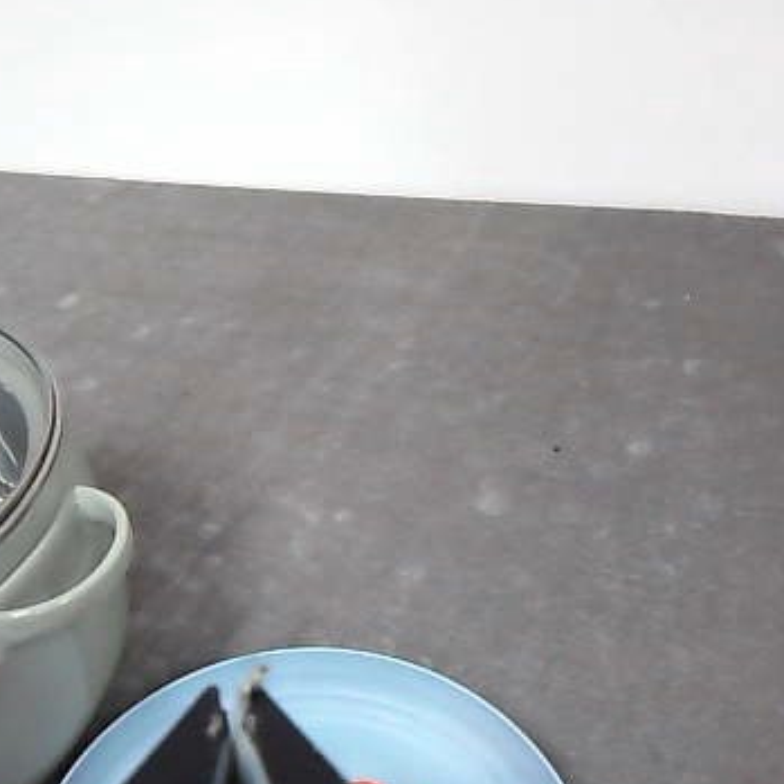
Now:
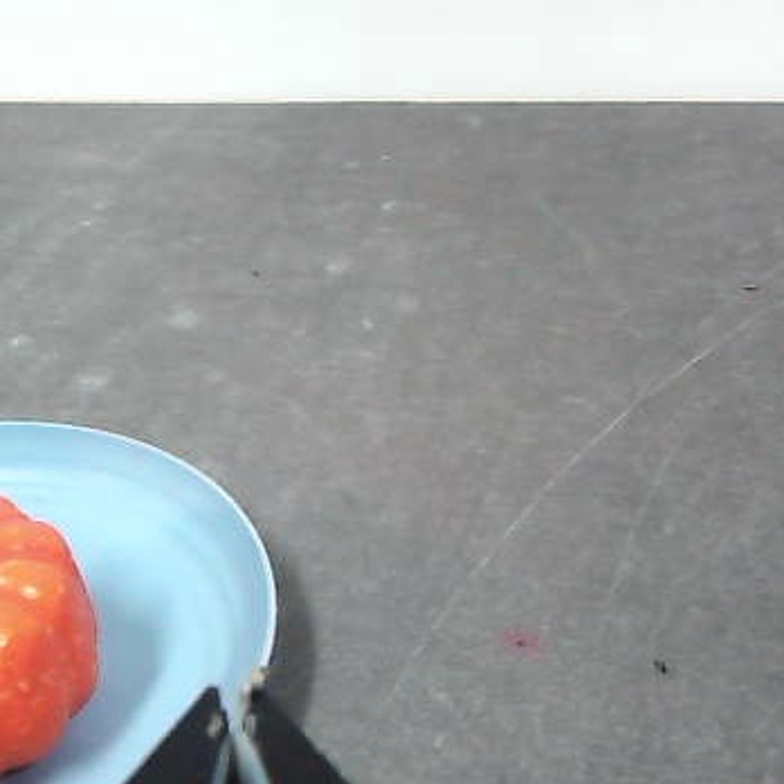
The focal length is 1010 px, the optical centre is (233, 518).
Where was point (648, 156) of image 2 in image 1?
out of view
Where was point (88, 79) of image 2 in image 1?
[387, 173]
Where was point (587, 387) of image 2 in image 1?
out of view
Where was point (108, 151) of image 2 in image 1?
[409, 268]
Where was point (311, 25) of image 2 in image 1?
[618, 136]
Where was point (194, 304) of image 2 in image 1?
[499, 484]
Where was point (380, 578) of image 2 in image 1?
out of view
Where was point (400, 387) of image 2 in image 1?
[703, 617]
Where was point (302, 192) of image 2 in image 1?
[602, 339]
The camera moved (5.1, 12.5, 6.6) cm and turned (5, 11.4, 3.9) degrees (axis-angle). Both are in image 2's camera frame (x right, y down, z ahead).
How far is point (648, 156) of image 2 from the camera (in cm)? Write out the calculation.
Match in image 1: out of view, so can't triangulate
Depth by eye ≈ 58.7 cm
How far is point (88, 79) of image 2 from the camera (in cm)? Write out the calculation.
Match in image 1: (387, 173)
Lens distortion: small
With the camera's turn undone = (387, 173) rotated by (-5, -11.4, -3.9) degrees = (163, 269)
Disparity in y = 269 − 79 = 190 px
Pixels from centre = 269 − 518 = -249 px
Depth = (focal length × move down − pixels from centre × move ahead) / disparity = (1010 × 12.5 − (-249) × 6.6) / 190 = (12625 − (-1643.4)) / 190 = 14268.4 / 190 = 75.1 cm
